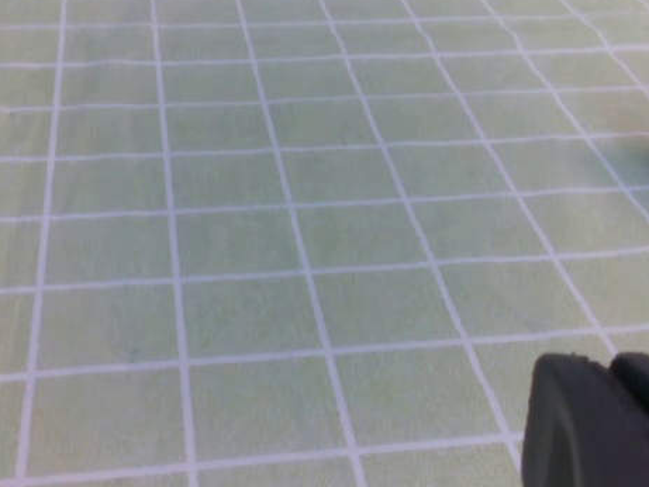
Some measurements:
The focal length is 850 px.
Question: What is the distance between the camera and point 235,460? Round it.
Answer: About 25 cm

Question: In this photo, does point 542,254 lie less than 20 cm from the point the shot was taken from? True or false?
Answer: False

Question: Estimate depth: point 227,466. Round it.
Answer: About 25 cm

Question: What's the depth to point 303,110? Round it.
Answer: About 41 cm

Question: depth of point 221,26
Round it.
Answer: About 46 cm

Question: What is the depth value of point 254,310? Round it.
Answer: About 30 cm

